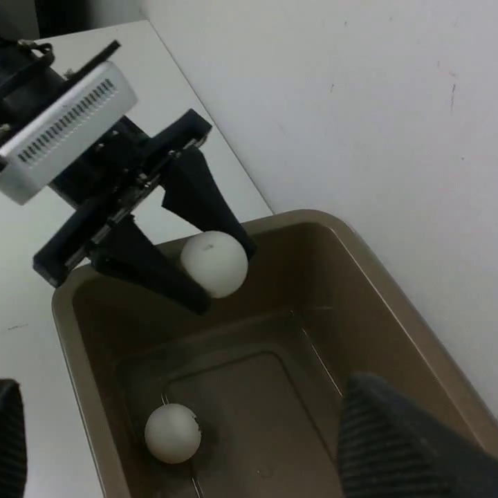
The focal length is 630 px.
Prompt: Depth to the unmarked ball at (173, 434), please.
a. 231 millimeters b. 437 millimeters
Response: b. 437 millimeters

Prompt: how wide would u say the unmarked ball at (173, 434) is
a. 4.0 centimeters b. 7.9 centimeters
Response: a. 4.0 centimeters

